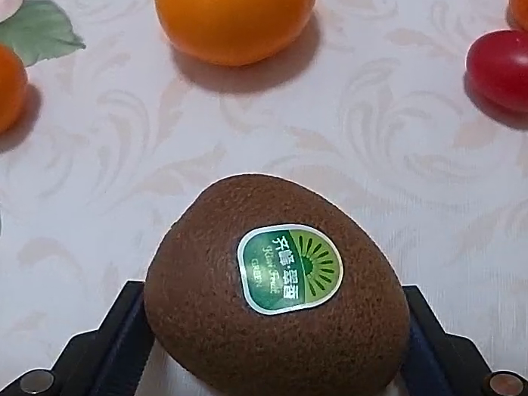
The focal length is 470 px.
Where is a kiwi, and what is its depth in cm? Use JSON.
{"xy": [321, 343], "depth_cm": 8.6}
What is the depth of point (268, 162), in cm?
15.1
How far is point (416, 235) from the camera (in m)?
0.136
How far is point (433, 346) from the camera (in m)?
0.088
